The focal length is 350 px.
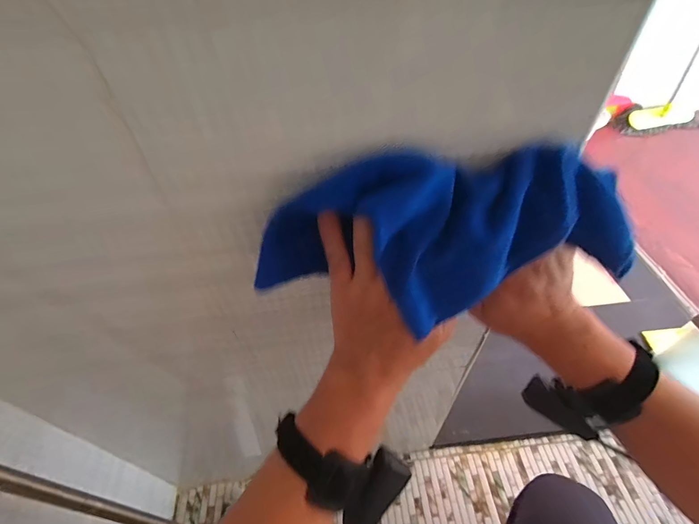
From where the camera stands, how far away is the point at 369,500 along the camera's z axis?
27.7cm

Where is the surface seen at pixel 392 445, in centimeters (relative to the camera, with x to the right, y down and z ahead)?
(10.2, 43.9, 83.6)

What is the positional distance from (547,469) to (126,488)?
863 mm

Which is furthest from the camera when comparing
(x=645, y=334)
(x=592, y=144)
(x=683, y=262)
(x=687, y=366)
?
(x=592, y=144)

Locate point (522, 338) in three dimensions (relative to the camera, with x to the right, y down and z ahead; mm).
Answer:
(161, 71, 325)

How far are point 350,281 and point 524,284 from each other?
5.86 inches

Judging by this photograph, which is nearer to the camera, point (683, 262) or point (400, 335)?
point (400, 335)

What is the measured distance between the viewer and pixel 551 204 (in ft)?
0.79

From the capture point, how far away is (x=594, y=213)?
26.0cm

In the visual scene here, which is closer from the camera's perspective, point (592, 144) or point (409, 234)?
point (409, 234)

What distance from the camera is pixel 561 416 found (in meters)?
0.34

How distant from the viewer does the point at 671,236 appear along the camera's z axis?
1247mm

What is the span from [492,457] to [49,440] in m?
0.84

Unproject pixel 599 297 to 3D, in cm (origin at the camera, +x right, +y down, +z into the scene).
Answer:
(87.3, 12.3, 122.0)

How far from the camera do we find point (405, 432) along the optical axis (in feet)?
2.82

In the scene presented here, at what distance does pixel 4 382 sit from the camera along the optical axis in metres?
0.42

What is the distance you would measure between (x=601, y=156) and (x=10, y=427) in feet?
7.09

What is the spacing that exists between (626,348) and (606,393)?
43 millimetres

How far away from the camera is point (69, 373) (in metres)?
0.49

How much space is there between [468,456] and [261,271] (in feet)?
2.60

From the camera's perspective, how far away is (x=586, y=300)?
1262 mm

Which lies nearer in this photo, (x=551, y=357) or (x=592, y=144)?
(x=551, y=357)

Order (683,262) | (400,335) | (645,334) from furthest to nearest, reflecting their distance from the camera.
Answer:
(683,262)
(645,334)
(400,335)
